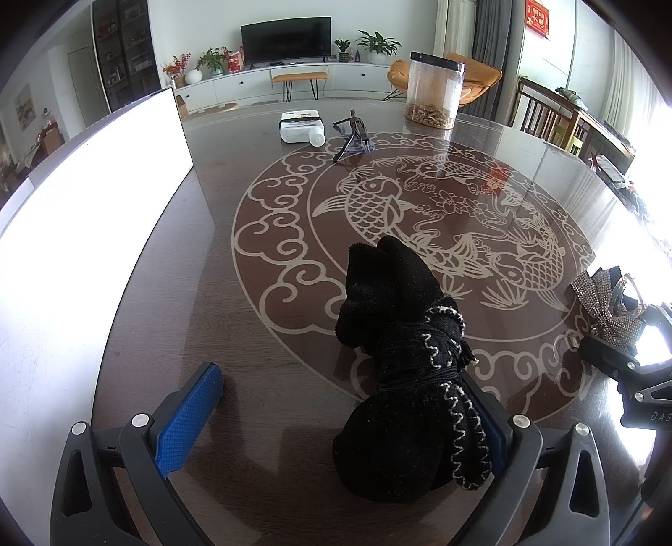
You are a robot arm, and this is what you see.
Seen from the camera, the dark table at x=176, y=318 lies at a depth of 13.4 cm.
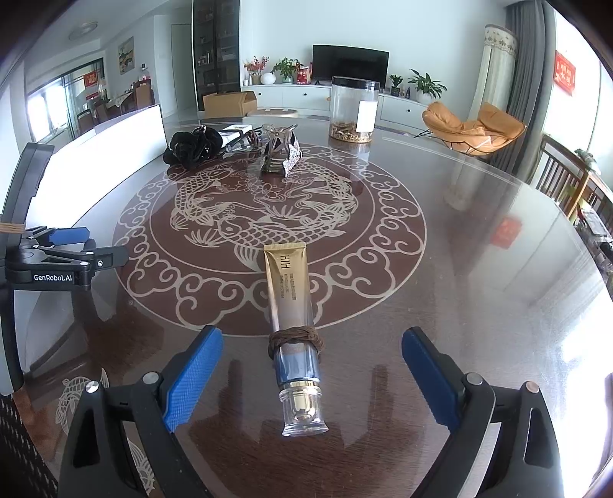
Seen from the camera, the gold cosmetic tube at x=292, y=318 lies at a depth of 12.9 cm.
